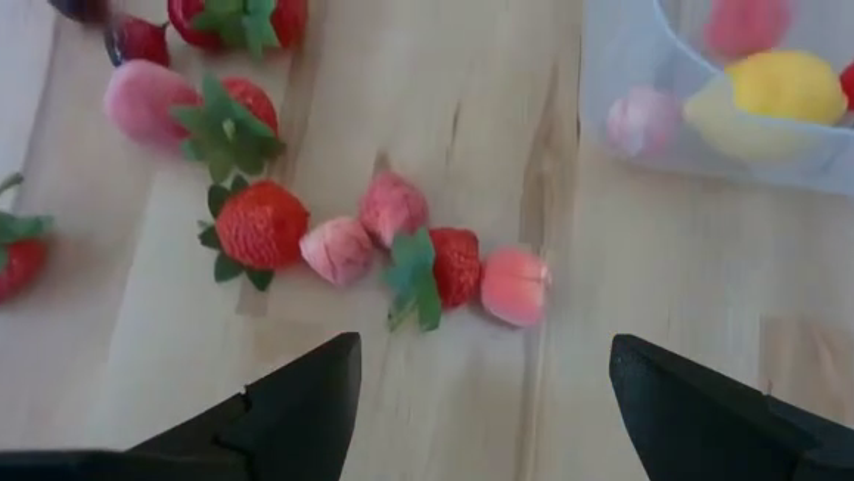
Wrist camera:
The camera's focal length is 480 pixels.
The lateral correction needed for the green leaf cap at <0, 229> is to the left.
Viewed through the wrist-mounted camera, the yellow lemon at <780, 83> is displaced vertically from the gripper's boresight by 6.1 centimeters up.
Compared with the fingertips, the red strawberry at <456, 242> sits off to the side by 0.6 centimeters left.
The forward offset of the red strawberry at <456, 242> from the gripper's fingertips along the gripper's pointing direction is 7.1 centimeters.
